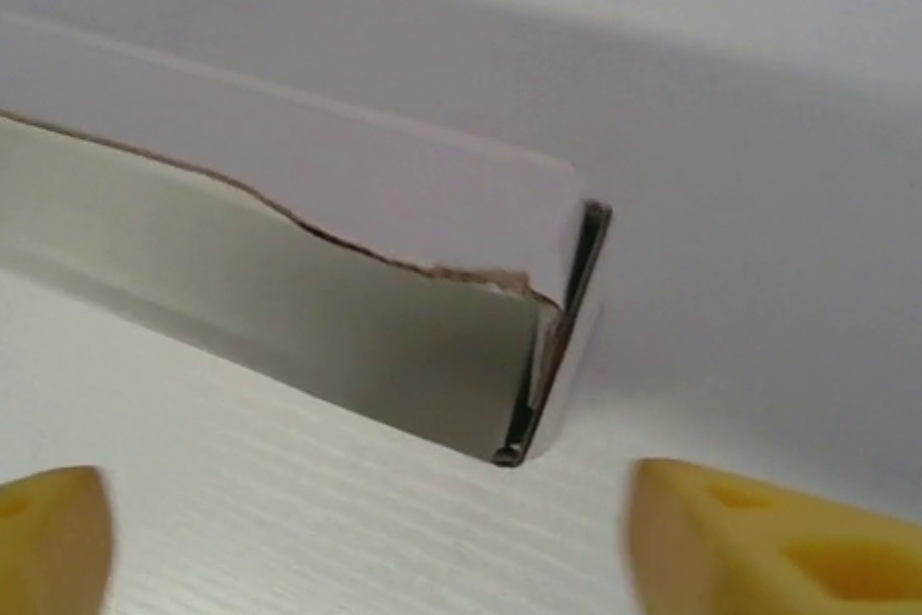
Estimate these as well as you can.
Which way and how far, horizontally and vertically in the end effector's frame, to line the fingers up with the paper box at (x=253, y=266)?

1.3 inches to the left, 1.8 inches down

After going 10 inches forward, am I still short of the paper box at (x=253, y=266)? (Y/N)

N

